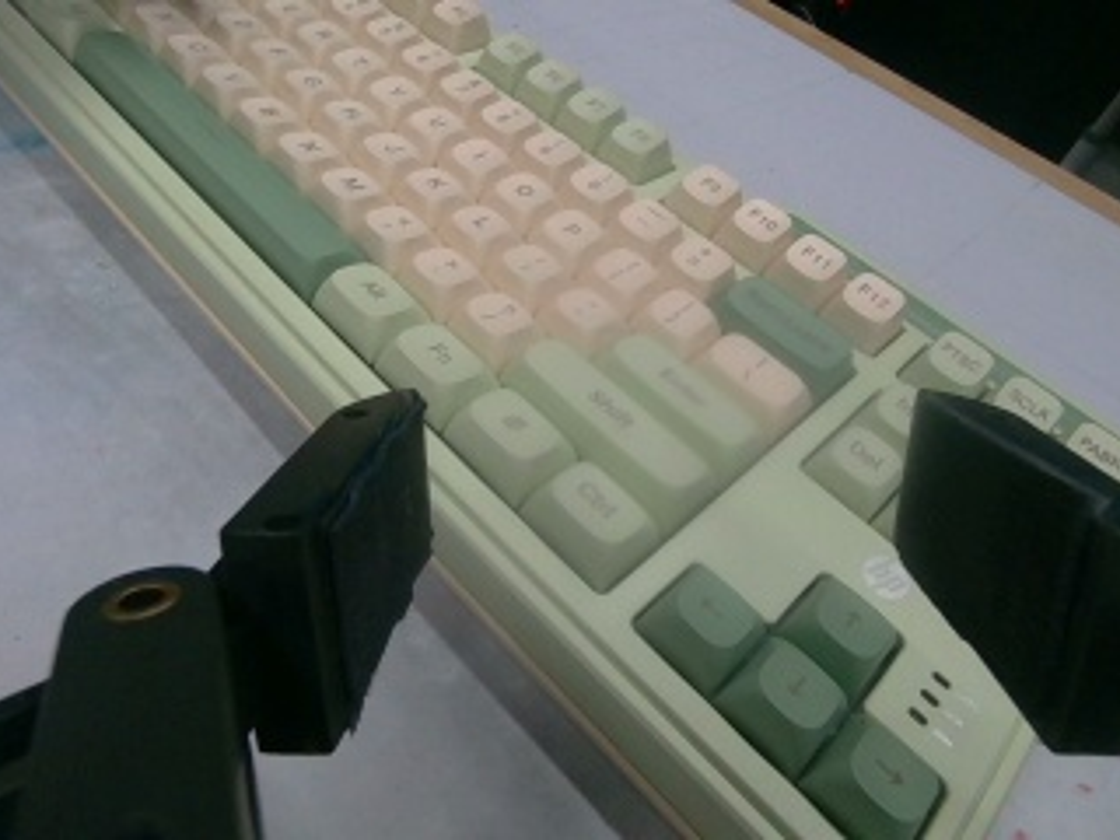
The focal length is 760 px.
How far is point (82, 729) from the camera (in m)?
0.05
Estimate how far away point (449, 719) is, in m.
0.14
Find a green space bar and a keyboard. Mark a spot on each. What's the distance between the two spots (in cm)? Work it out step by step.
Green space bar: at (302, 246), depth ≈ 17.3 cm
Keyboard: at (439, 229), depth ≈ 19.3 cm
Offset across the image ≈ 2.8 cm
Depth offset = 19.3 - 17.3 = 2.0 cm
Straight-line distance = √(offset across the image² + depth offset²) = √(2.8² + 2.0²) = 3.4 cm
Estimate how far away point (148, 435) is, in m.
0.16
